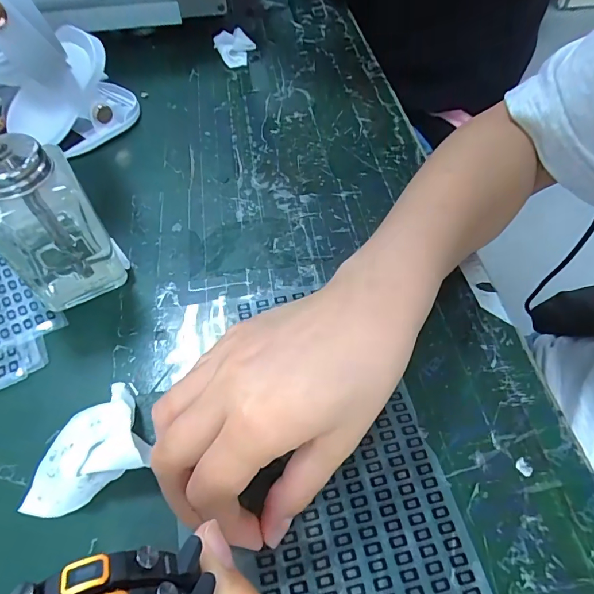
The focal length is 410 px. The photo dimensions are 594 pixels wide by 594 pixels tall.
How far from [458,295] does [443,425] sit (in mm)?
90

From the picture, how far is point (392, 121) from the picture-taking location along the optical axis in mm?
380

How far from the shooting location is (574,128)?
25.8 cm

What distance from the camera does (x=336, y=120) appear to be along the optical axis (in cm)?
38.0

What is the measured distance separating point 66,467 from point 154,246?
0.513 ft

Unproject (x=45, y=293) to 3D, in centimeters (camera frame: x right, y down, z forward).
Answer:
(-16.3, -0.2, 26.6)

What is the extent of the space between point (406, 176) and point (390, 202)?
3.6 centimetres

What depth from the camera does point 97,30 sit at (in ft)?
1.541

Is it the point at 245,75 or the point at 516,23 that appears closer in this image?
the point at 245,75

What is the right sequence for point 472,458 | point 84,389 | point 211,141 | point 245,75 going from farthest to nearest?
1. point 245,75
2. point 211,141
3. point 84,389
4. point 472,458

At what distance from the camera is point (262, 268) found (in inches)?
11.13

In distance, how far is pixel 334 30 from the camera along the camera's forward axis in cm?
48.6

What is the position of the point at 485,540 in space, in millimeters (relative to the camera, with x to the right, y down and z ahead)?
(87, 113, 190)

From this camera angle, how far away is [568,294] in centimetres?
50.1

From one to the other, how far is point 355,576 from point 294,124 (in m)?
0.346

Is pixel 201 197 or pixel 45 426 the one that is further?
pixel 201 197

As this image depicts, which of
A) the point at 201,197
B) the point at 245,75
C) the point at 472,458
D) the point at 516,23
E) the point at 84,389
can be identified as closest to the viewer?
the point at 472,458

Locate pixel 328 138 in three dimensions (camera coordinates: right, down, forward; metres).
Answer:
(0.029, -0.142, 0.369)

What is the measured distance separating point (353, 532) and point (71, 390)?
6.71 inches

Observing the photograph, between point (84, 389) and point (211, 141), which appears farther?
point (211, 141)

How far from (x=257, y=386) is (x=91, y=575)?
0.074 meters

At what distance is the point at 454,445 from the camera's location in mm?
215

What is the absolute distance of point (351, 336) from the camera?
0.170 metres
